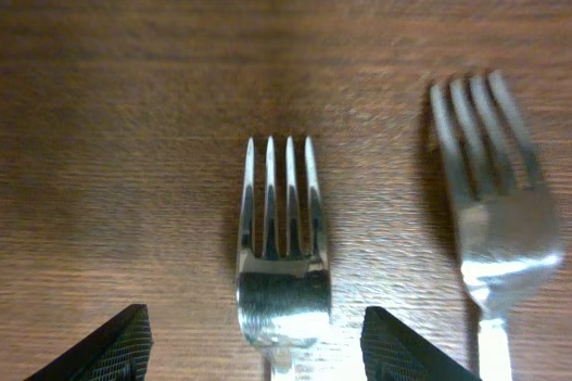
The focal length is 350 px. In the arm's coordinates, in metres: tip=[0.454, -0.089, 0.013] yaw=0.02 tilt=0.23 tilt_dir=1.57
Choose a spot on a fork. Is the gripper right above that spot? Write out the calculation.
Fork: pixel (505, 212)
Where the gripper would land: (251, 319)
Offset right in the image: about 0.067 m
Offset up in the image: about 0.031 m
Image right, in the arm's axes = (cos(yaw), sin(yaw)) = (cos(0.02), sin(0.02)) = (1.000, 0.020)
Image up, in the arm's axes = (-sin(yaw), cos(yaw)) = (-0.020, 1.000)
Move = offset right * image right + offset up * image up = 0.067 * (1.000, 0.020) + 0.031 * (-0.020, 1.000) = (0.066, 0.032) m
Target = tip + move = (0.454, -0.089) + (0.066, 0.032) = (0.520, -0.057) m
Distance to move = sqrt(0.066^2 + 0.032^2) = 0.073 m
Lined up (within 0.02 m)? 0.073 >= 0.02, so no
